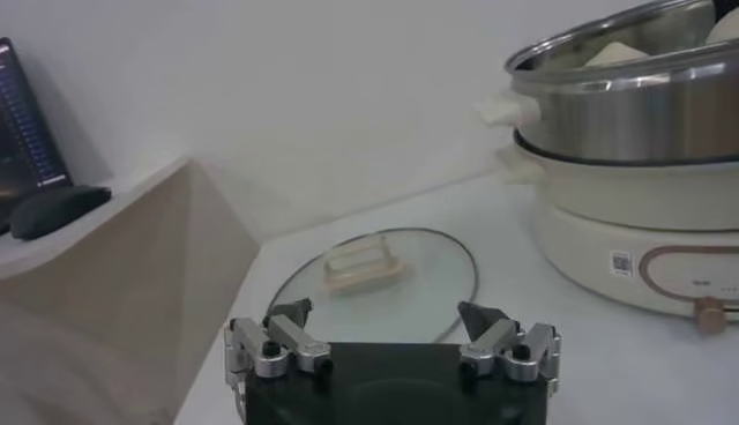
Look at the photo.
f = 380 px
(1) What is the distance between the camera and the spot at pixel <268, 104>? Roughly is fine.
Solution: 0.63 metres
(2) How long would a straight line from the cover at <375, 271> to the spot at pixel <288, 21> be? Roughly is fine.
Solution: 0.40 metres
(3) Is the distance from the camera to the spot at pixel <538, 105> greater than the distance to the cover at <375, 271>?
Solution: no
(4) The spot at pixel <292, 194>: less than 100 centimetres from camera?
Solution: yes
